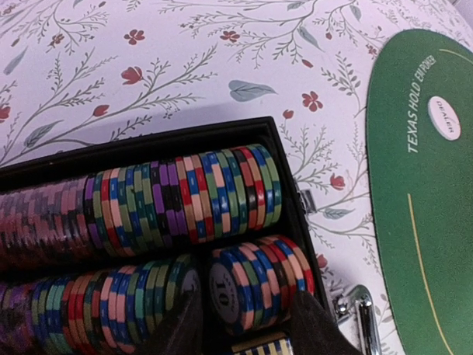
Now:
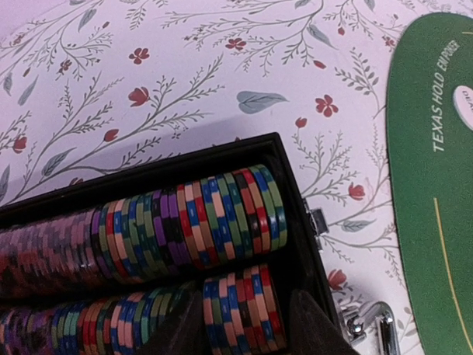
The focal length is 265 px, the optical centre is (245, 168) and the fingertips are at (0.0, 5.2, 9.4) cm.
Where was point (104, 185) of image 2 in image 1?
[98, 153]
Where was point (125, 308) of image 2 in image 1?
[117, 279]
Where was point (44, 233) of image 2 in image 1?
[31, 198]
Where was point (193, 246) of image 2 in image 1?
[191, 215]
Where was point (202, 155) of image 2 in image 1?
[200, 131]
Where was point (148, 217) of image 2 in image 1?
[147, 184]
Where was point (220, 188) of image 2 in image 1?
[219, 160]
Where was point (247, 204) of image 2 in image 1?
[246, 177]
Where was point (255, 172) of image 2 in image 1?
[252, 149]
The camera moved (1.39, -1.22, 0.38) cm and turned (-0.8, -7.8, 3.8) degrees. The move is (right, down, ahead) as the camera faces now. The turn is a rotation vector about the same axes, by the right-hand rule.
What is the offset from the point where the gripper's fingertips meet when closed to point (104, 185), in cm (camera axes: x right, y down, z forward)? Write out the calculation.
Match in image 1: (98, 153)
Lens distortion: large, but it has little effect on this depth
Without the rotation = (98, 153) rotated by (0.8, 7.8, -3.8) degrees = (141, 158)
Disparity in x = 141 - 104 = 37 px
Pixels from centre = 141 - 245 = -104 px
Depth = (focal length * move right - pixels from centre * move ahead) / disparity = (265 * 1.39 - (-104) * 0.38) / 37 = (368.35 - (-39.52)) / 37 = 407.87 / 37 = 11.0 cm
Right of the camera ≈ -6.5 cm
Down from the camera ≈ 0.8 cm
Offset = (right, down, depth) - fingertips = (-6.5, 0.8, 11.0) - (0.0, 5.2, 9.4) = (-6.5, -4.4, 1.6) cm
Would the fingertips close on that exact spot? no
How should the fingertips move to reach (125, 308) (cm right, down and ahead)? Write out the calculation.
Match in image 1: (117, 279)
Lens distortion: too large to triangulate
Depth by eye ≈ 8.8 cm
Right of the camera ≈ -4.8 cm
Down from the camera ≈ 5.6 cm
Offset = (right, down, depth) - fingertips = (-4.8, 5.6, 8.8) - (0.0, 5.2, 9.4) = (-4.8, 0.4, -0.6) cm
Would the fingertips close on that exact spot? maybe
